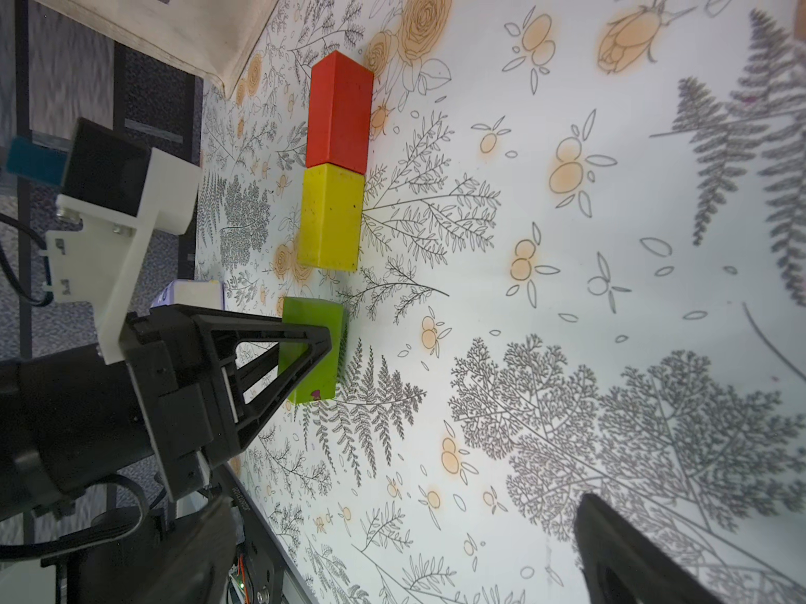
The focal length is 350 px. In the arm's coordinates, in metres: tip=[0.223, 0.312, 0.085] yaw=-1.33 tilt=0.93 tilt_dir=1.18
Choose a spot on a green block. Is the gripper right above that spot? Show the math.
Green block: at (303, 310)
Spot straight below the gripper: (536, 449)
Gap right in the picture ≈ -0.131 m
Gap up in the picture ≈ 0.056 m
Picture right, in the arm's axes = (cos(yaw), sin(yaw)) = (cos(-1.33), sin(-1.33)) = (0.238, -0.971)
Picture up, in the arm's axes = (-sin(yaw), cos(yaw)) = (0.971, 0.238)
Move = gap right * picture right + gap up * picture up = -0.131 * (0.238, -0.971) + 0.056 * (0.971, 0.238) = (0.023, 0.141) m
Target = tip + move = (0.223, 0.312) + (0.023, 0.141) = (0.246, 0.453) m
Distance to move = sqrt(0.023^2 + 0.141^2) = 0.143 m
Lined up (within 0.02 m)? 0.143 >= 0.02, so no
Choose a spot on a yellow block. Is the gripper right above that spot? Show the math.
Yellow block: at (334, 187)
Spot straight below the gripper: (536, 449)
Gap right in the picture ≈ -0.118 m
Gap up in the picture ≈ 0.129 m
Picture right, in the arm's axes = (cos(yaw), sin(yaw)) = (cos(-1.33), sin(-1.33)) = (0.238, -0.971)
Picture up, in the arm's axes = (-sin(yaw), cos(yaw)) = (0.971, 0.238)
Move = gap right * picture right + gap up * picture up = -0.118 * (0.238, -0.971) + 0.129 * (0.971, 0.238) = (0.097, 0.145) m
Target = tip + move = (0.223, 0.312) + (0.097, 0.145) = (0.320, 0.457) m
Distance to move = sqrt(0.097^2 + 0.145^2) = 0.174 m
Lined up (within 0.02 m)? 0.174 >= 0.02, so no
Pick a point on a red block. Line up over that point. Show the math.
Red block: at (341, 81)
Spot straight below the gripper: (536, 449)
Gap right in the picture ≈ -0.107 m
Gap up in the picture ≈ 0.186 m
Picture right, in the arm's axes = (cos(yaw), sin(yaw)) = (cos(-1.33), sin(-1.33)) = (0.238, -0.971)
Picture up, in the arm's axes = (-sin(yaw), cos(yaw)) = (0.971, 0.238)
Move = gap right * picture right + gap up * picture up = -0.107 * (0.238, -0.971) + 0.186 * (0.971, 0.238) = (0.155, 0.148) m
Target = tip + move = (0.223, 0.312) + (0.155, 0.148) = (0.378, 0.460) m
Distance to move = sqrt(0.155^2 + 0.148^2) = 0.214 m
Lined up to begin with (within 0.02 m)? 0.214 >= 0.02, so no
